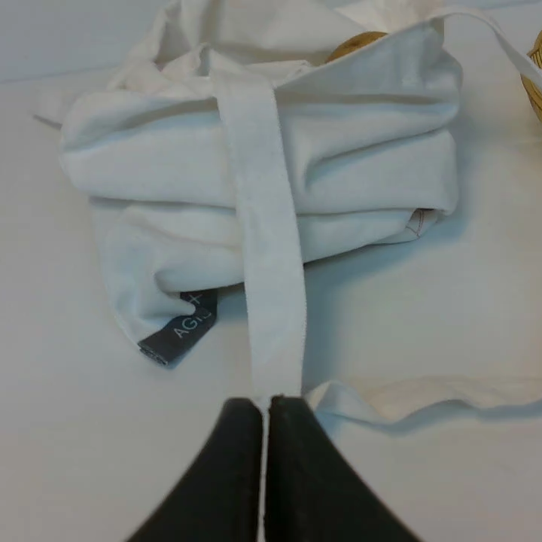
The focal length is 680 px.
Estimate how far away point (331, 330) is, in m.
0.32
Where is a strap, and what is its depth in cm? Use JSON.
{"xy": [266, 226], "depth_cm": 27.7}
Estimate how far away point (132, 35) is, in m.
0.55
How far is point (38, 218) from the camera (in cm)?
41.0
